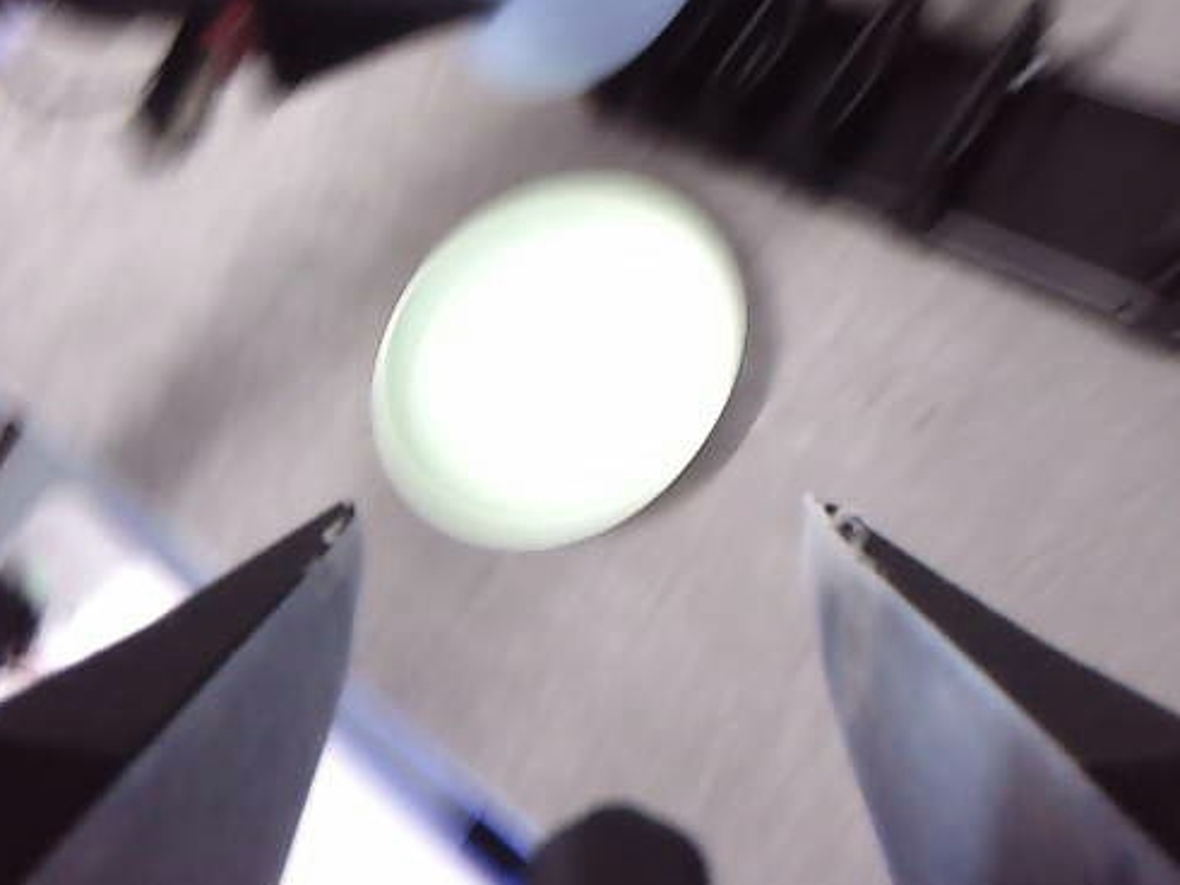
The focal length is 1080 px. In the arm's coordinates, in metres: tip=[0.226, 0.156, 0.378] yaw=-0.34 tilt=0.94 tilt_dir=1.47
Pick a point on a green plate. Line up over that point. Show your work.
Green plate: at (561, 359)
Spot straight below the gripper: (879, 826)
Gap right in the picture: about -0.138 m
Gap up in the picture: about 0.227 m
Picture right, in the arm's axes = (cos(yaw), sin(yaw)) = (cos(-0.34), sin(-0.34)) = (0.943, -0.333)
Picture up, in the arm's axes = (-sin(yaw), cos(yaw)) = (0.333, 0.943)
Move = gap right * picture right + gap up * picture up = -0.138 * (0.943, -0.333) + 0.227 * (0.333, 0.943) = (-0.055, 0.260) m
Target = tip + move = (0.226, 0.156) + (-0.055, 0.260) = (0.171, 0.416) m
Length of the move = sqrt((-0.055)^2 + 0.260^2) = 0.266 m
Already lined up (within 0.02 m)? 0.266 >= 0.02, so no
